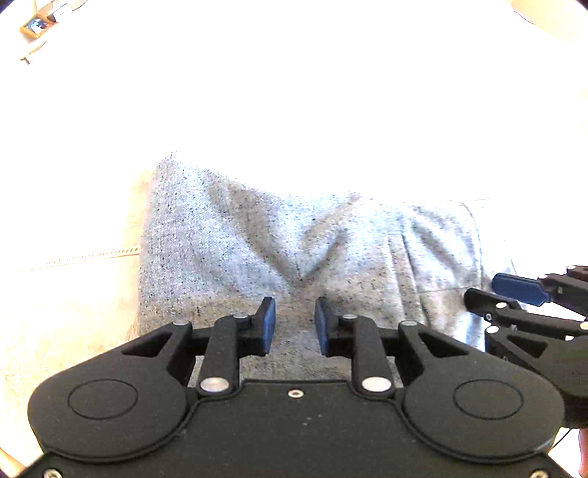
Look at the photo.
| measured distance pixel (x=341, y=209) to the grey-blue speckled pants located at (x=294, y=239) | 38 millimeters |
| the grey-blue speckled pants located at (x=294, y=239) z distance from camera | 174 millimeters |
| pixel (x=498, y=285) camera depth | 172 millimeters |
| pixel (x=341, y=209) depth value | 182 millimeters |
